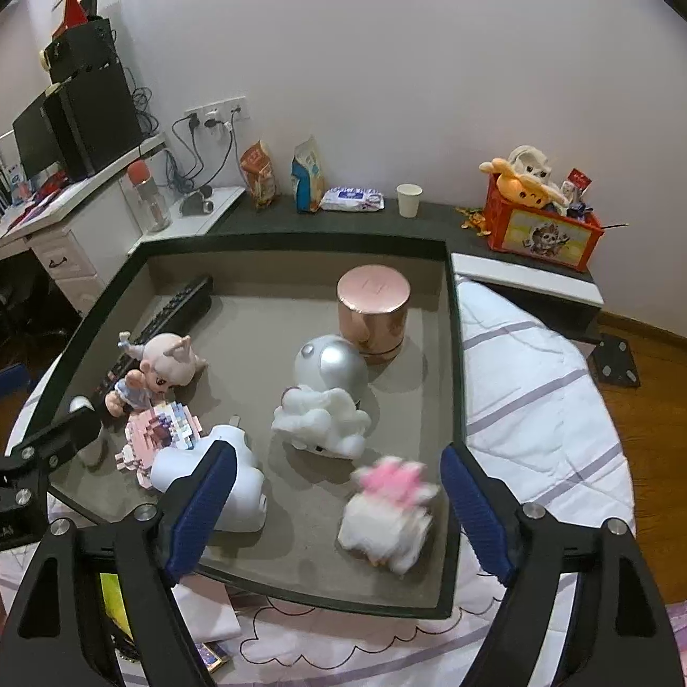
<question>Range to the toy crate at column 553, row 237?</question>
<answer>27.3 in</answer>
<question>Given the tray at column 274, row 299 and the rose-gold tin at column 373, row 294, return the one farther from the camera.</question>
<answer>the tray</answer>
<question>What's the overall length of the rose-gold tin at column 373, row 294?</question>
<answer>2.6 in</answer>
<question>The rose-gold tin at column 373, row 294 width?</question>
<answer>1.6 in</answer>
